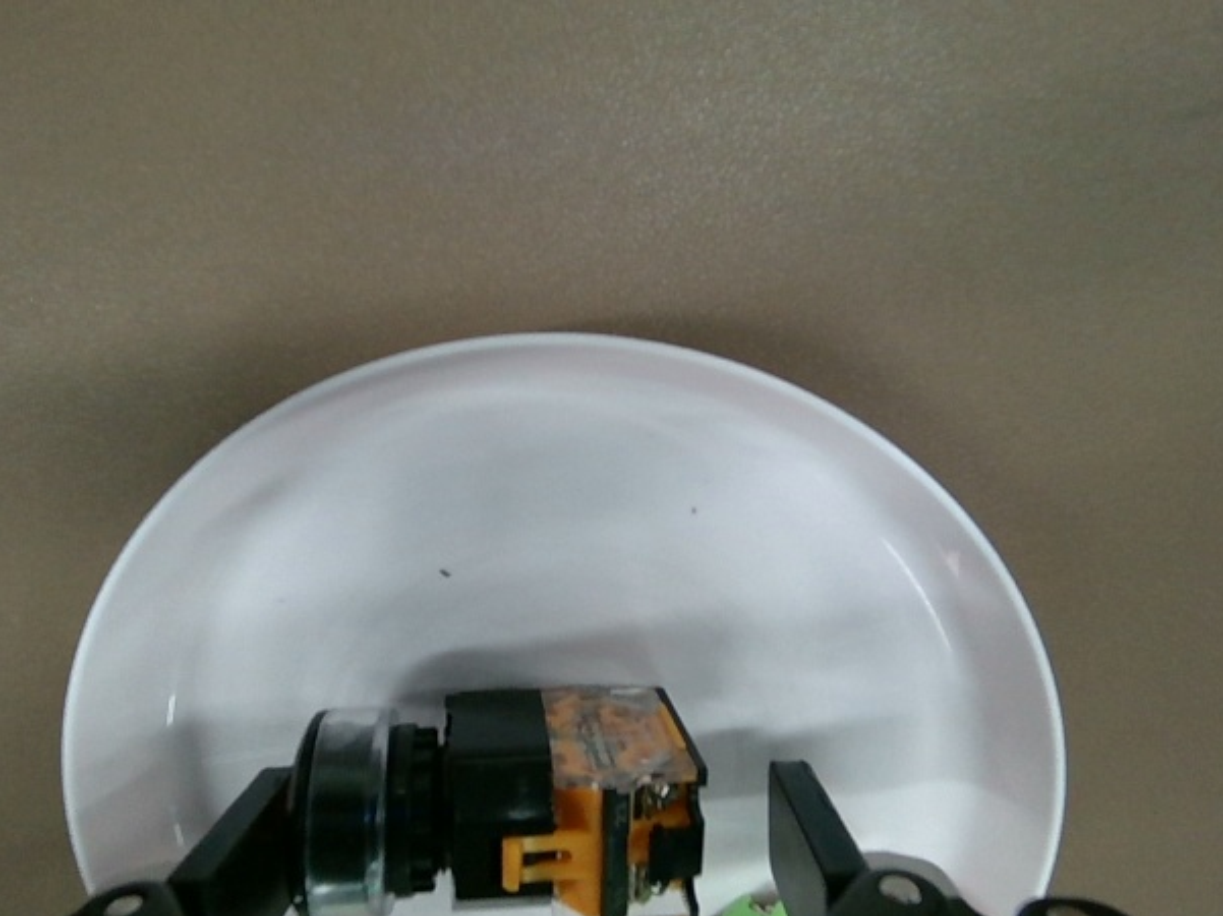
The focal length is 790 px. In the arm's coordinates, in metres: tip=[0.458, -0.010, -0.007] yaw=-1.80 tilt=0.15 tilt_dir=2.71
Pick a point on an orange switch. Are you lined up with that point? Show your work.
Orange switch: pixel (523, 805)
Where the gripper would land: (536, 778)
Error right in the image ~ 0.001 m
Error up in the image ~ 0.020 m, after correcting for the viewing angle (in raw pixels, the point is below the landing spot)
Image right, in the arm's axes = (cos(yaw), sin(yaw)) = (cos(-1.80), sin(-1.80)) = (-0.227, -0.974)
Image up, in the arm's axes = (-sin(yaw), cos(yaw)) = (0.974, -0.227)
Move = error right * image right + error up * image up = 0.001 * (-0.227, -0.974) + 0.020 * (0.974, -0.227) = (0.019, -0.006) m
Goal = tip + move = (0.458, -0.010) + (0.019, -0.006) = (0.477, -0.016) m
Distance to move = sqrt(0.019**2 + (-0.006)**2) = 0.01992 m
Lined up (within 0.02 m)? 0.01992 < 0.02, so yes
